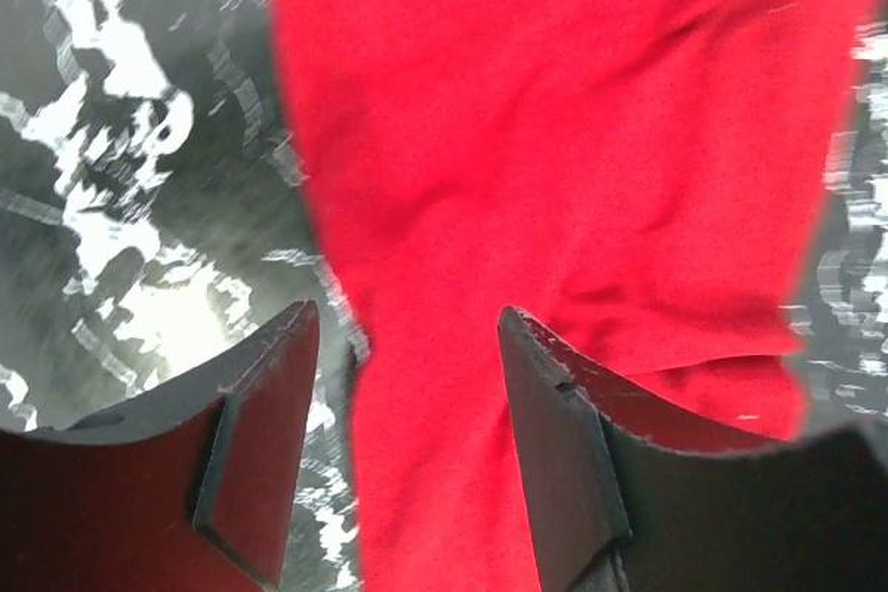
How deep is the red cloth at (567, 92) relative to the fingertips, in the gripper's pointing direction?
about 11.4 cm
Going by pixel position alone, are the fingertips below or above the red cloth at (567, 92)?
below
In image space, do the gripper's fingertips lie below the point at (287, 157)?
yes
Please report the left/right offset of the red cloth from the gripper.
right: 6.2 cm
